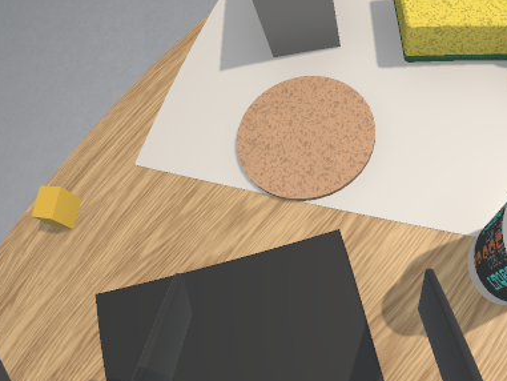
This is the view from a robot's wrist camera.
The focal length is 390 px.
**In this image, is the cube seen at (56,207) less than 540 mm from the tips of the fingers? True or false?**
true

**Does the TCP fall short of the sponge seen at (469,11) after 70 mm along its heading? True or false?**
true

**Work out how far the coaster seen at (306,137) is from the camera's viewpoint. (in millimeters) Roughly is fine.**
251 mm

